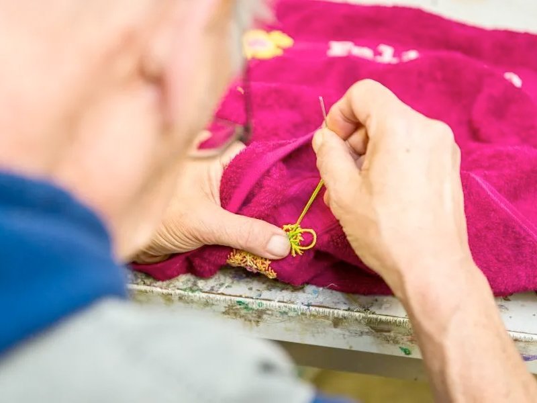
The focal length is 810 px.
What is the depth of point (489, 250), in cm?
58.9
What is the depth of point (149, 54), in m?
0.40
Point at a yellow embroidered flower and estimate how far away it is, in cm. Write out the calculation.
Location: (265, 43)
Endpoints: (243, 45), (294, 41)
Apparent size = √((294 − 243)² + (45 − 41)²) = 51 px
Actual size ≈ 5.0 cm
Distance from the camera = focal length × actual size ÷ apparent size = 810 × 5.0 ÷ 51 = 79.4 cm
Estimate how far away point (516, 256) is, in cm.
58.8
